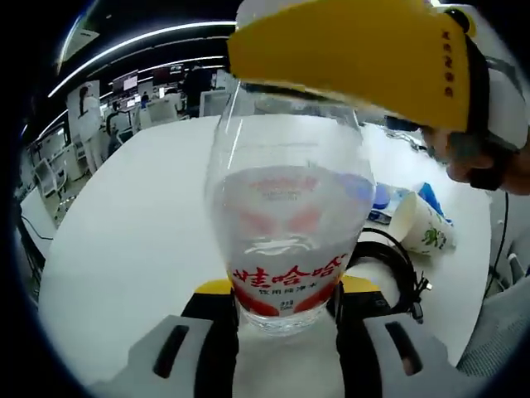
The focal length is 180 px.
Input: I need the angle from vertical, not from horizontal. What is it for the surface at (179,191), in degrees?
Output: 90
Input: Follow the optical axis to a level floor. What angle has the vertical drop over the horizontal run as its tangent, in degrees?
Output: 36
